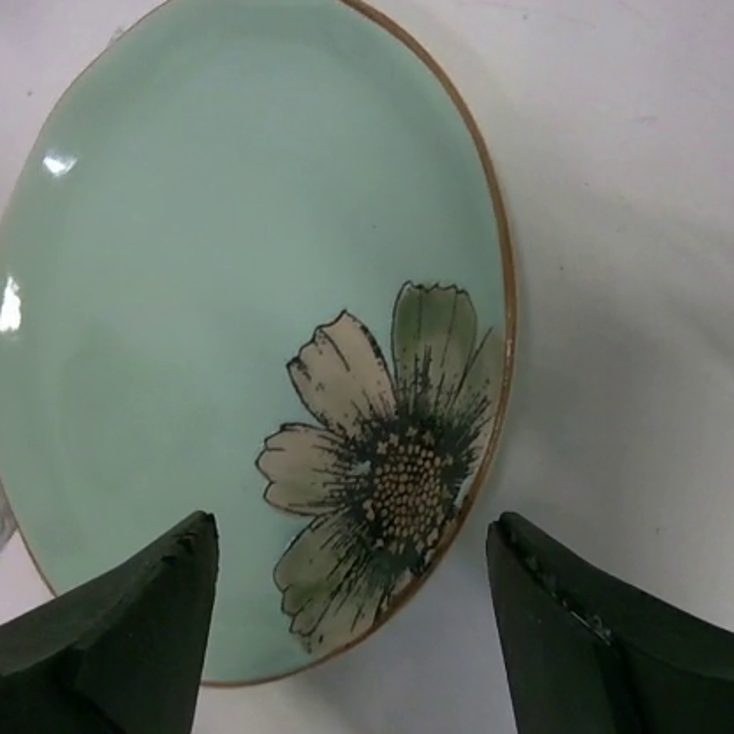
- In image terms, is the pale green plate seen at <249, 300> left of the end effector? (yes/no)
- yes
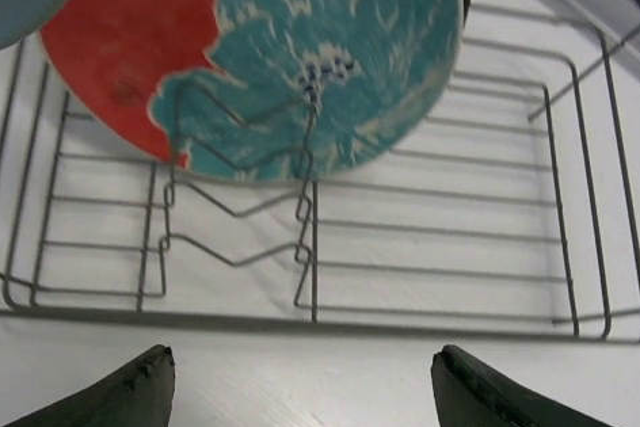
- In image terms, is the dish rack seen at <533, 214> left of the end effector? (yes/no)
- no
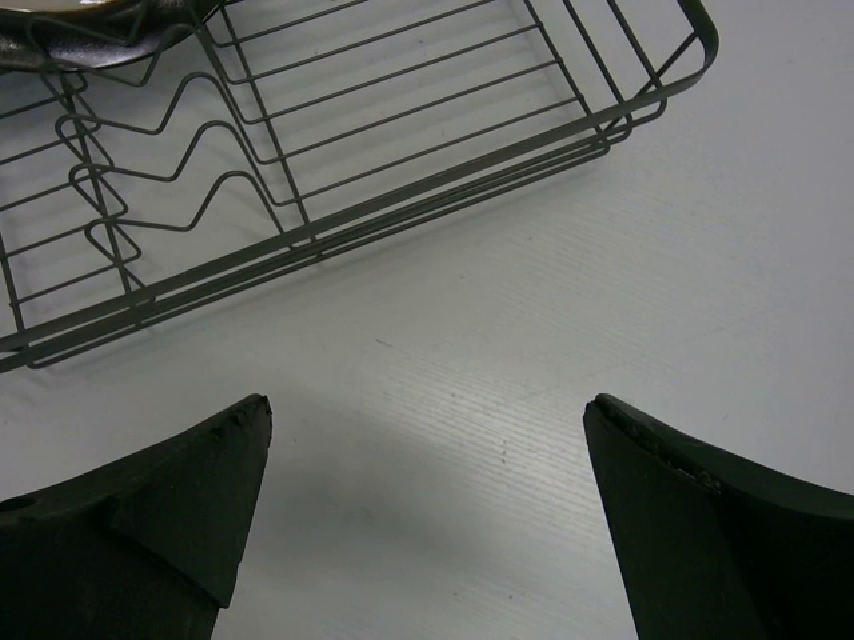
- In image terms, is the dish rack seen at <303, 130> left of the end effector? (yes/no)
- yes
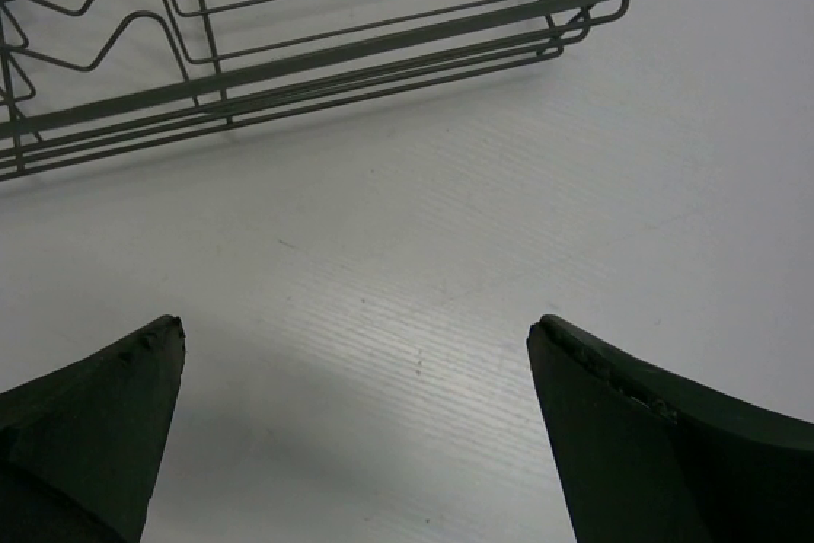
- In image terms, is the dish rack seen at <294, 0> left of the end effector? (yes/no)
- yes
